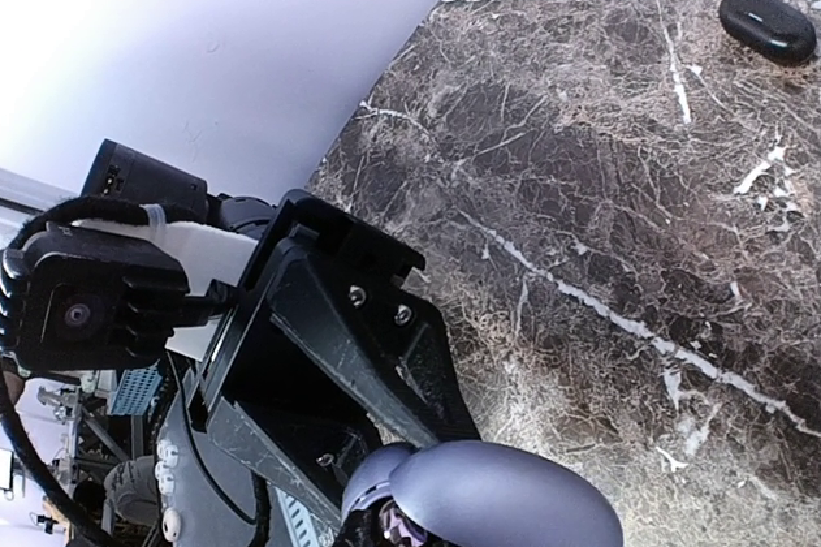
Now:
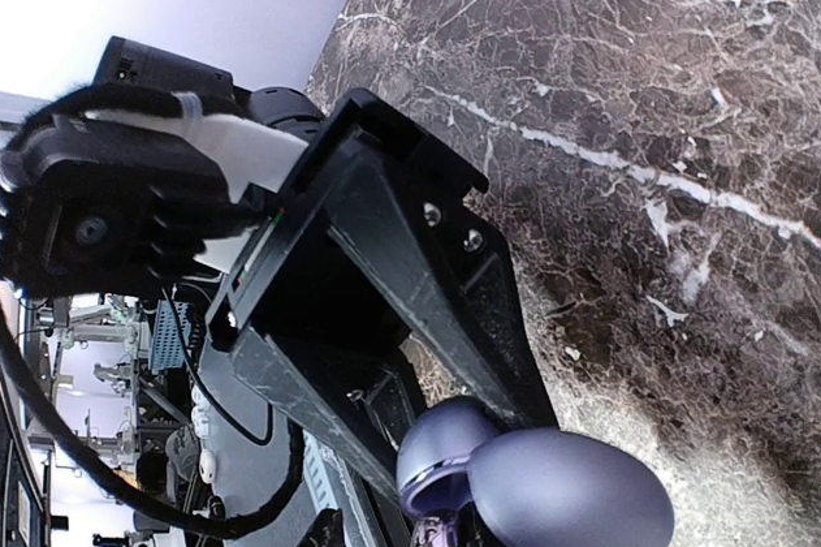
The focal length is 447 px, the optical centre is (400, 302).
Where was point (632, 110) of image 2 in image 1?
[662, 287]
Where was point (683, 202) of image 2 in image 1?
[695, 375]
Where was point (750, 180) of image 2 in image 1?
[749, 364]
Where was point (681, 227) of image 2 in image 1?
[690, 395]
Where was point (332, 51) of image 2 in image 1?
[352, 139]
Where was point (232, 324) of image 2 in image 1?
moved
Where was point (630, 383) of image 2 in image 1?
[635, 513]
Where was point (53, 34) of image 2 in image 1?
[74, 64]
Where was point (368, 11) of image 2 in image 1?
[397, 109]
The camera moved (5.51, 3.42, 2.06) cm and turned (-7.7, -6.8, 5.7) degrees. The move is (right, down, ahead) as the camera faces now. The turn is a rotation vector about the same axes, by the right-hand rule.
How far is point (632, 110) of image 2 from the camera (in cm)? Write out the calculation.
Same point in image 1: (662, 287)
Lens distortion: too large to triangulate
Estimated depth ~ 16.0 cm
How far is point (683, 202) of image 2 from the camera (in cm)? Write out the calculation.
Same point in image 1: (695, 375)
Lens distortion: too large to triangulate
Estimated depth ~ 14.2 cm
